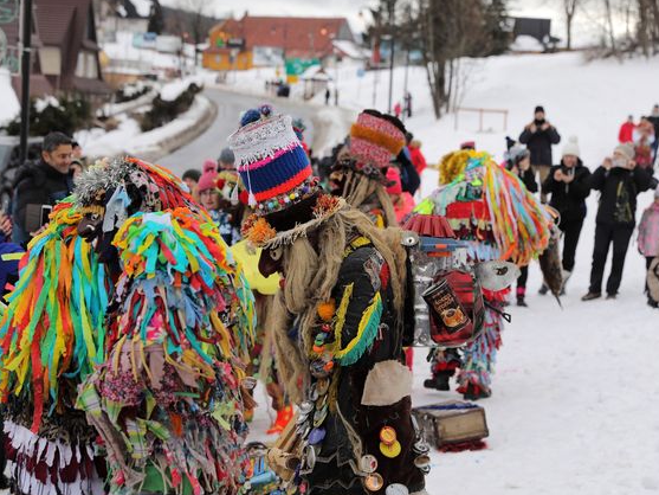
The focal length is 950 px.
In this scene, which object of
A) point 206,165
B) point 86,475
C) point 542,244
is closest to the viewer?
point 86,475

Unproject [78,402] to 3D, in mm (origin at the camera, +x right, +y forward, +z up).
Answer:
(-848, 3197, -522)

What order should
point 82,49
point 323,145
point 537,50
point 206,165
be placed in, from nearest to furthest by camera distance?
point 206,165, point 323,145, point 82,49, point 537,50

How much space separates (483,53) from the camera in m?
50.2

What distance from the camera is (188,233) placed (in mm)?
3321

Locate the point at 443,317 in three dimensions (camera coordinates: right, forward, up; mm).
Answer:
(446, 3739, -277)

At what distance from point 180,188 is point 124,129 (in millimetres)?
35311

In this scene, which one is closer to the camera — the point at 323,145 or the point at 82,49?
the point at 323,145

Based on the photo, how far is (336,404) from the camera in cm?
374

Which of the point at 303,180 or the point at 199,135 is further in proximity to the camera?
the point at 199,135

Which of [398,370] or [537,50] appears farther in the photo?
[537,50]

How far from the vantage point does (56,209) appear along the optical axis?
3.69 metres

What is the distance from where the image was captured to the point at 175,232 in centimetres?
327

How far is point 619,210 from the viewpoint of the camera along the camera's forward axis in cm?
1187

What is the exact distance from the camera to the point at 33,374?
3502 millimetres

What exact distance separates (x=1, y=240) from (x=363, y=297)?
3290 mm

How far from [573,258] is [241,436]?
991 centimetres

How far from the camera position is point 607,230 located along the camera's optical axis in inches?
473

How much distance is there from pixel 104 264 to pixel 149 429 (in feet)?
2.29

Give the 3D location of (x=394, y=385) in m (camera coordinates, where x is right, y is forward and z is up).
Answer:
(0.25, 3.61, -0.52)

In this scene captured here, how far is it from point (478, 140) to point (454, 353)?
81.7 ft

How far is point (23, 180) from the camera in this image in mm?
7847

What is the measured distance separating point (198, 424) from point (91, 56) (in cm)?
5474
